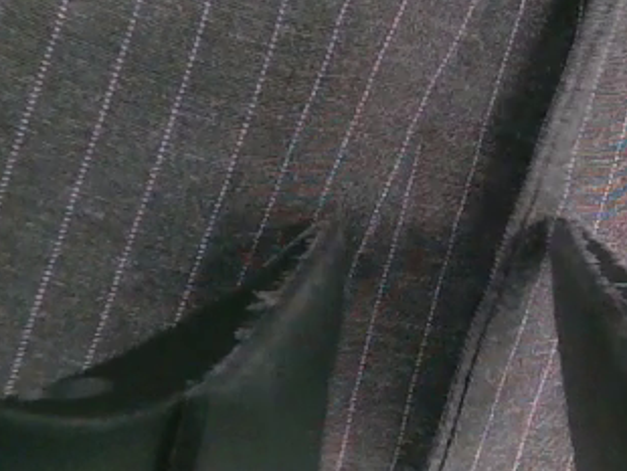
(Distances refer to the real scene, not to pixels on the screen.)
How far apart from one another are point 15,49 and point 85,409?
7.9 centimetres

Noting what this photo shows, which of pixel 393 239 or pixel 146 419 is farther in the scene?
pixel 393 239

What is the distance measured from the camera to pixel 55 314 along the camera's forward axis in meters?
0.146

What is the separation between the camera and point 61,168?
137 millimetres

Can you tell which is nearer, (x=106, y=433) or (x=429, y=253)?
(x=106, y=433)

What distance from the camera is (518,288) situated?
0.153 meters

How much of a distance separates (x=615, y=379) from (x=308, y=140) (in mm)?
69

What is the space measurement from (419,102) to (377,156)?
0.012m

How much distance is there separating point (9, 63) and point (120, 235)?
0.108ft

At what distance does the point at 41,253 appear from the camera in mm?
142

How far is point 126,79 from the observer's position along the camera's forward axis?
0.435 ft

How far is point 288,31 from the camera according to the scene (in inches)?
5.10

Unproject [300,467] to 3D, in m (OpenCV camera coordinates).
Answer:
(-0.001, 0.032, 0.116)

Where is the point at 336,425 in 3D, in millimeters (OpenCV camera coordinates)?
(5, 37, 160)

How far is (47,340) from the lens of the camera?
147mm

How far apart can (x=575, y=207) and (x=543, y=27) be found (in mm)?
37

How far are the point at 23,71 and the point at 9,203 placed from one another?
2.2cm

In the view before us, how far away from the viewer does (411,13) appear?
12.8 cm

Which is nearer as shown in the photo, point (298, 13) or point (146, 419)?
point (146, 419)

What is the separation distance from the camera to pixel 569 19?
0.428 feet

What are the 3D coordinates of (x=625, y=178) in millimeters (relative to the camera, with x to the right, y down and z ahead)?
(61, -11, 146)
